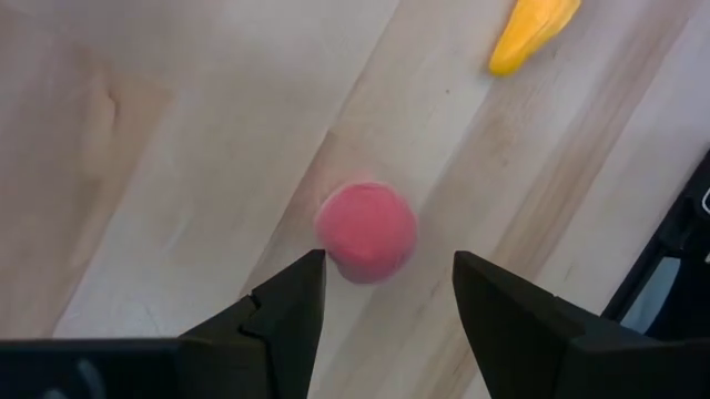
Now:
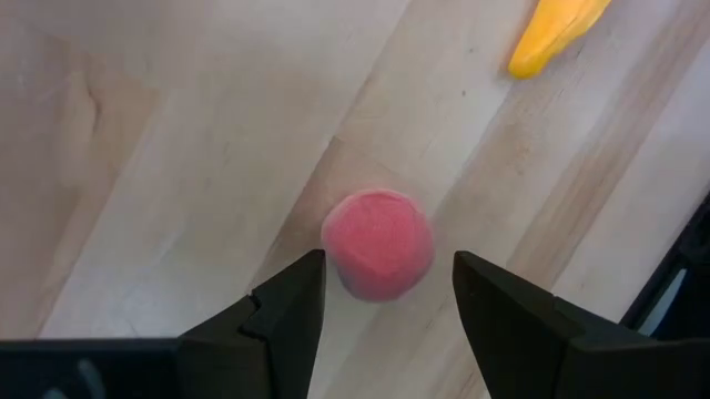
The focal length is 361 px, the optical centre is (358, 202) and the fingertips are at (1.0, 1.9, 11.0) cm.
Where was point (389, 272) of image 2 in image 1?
[378, 256]
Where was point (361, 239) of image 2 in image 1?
[352, 227]
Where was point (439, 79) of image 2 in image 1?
[426, 78]
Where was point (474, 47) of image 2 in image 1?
[457, 48]
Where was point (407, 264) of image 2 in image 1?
[394, 248]
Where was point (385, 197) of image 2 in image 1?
[375, 188]
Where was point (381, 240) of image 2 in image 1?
[371, 227]
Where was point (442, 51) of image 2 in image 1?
[427, 52]
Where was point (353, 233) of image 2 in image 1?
[345, 221]
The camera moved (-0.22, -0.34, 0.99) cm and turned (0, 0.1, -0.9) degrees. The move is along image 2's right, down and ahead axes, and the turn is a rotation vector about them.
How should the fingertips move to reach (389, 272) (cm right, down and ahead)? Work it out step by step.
Same point in image 1: (378, 256)
Lens distortion: small
With the camera's turn undone = (378, 256) rotated by (0, -0.1, 0.9) degrees = (377, 256)
Shift in y = 256 - 272 = -16 px
Pixels from centre = 256 - 202 = 54 px
Depth = (focal length * move down - pixels from centre * move ahead) / shift = (361 * (-0.34) - 54 * 0.99) / (-16) = (-122.74 - 53.46) / (-16) = -176.2 / (-16) = 11.0 cm
Right of the camera = (x - centre x) * depth / focal length = (389 - 358) * 11.0 / 361 = 0.9 cm
Down from the camera = (y - centre y) * depth / focal length = (272 - 202) * 11.0 / 361 = 2.1 cm
Offset = (right, down, depth) - fingertips = (0.9, 2.1, 11.0) - (1.0, 1.9, 11.0) = (-0.1, 0.2, 0.0) cm
Between the fingers? yes
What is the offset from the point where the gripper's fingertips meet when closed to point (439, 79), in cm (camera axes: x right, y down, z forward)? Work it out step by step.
Same point in image 1: (426, 78)
Lens distortion: small
With the camera's turn undone = (426, 78) rotated by (0, -0.1, 0.9) degrees = (427, 79)
Shift in x = 427 - 439 = -12 px
Pixels from centre = 427 - 358 = 69 px
Depth = (focal length * move right - pixels from centre * move ahead) / shift = (361 * (-0.22) - 69 * 0.99) / (-12) = (-79.42 - 68.31) / (-12) = -147.73 / (-12) = 12.3 cm
Right of the camera = (x - centre x) * depth / focal length = (439 - 358) * 12.3 / 361 = 2.8 cm
Down from the camera = (y - centre y) * depth / focal length = (79 - 202) * 12.3 / 361 = -4.2 cm
Offset = (right, down, depth) - fingertips = (2.8, -4.2, 12.3) - (1.0, 1.9, 11.0) = (1.8, -6.1, 1.3) cm
Between the fingers? no
